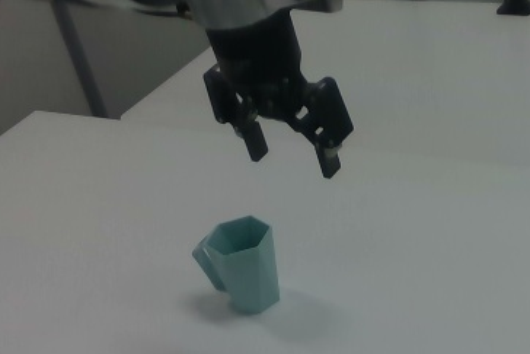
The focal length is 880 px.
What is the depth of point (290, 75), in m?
0.771
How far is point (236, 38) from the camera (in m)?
0.737
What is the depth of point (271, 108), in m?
0.794
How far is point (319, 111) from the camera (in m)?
0.773
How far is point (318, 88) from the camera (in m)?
0.761
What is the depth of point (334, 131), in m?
0.781
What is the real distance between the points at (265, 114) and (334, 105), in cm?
7.8
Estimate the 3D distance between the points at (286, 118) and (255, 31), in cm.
9.0
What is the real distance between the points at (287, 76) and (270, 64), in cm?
2.2
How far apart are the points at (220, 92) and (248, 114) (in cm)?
3.7
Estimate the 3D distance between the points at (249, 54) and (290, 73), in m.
0.042
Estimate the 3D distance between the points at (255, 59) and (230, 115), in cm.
12.0
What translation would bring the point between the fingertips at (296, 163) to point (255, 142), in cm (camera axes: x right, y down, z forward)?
-4.1, -2.2, 0.9
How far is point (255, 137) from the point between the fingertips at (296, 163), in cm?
4.9
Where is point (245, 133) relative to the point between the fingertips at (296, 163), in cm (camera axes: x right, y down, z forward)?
-4.9, -2.9, -0.5
